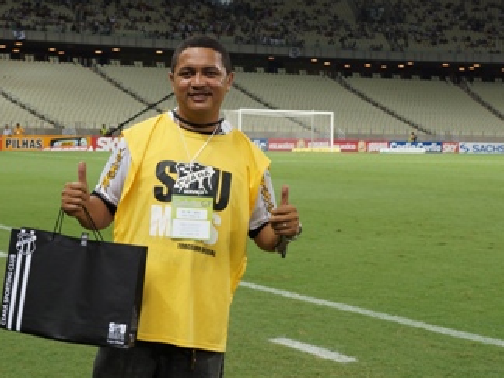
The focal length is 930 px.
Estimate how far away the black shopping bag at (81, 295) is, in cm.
266.4
